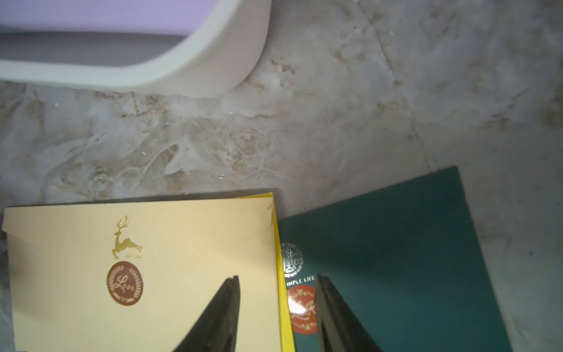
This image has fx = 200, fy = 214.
fingertip-to-dark green envelope at (391, 242) lateral offset	right by 2.7 inches
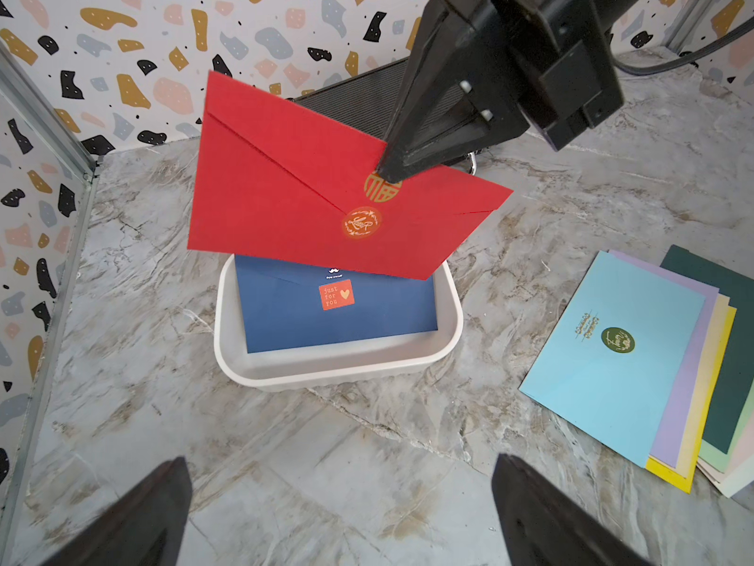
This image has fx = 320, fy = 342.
fingertip-to-green seal lateral offset	right by 12.2 inches
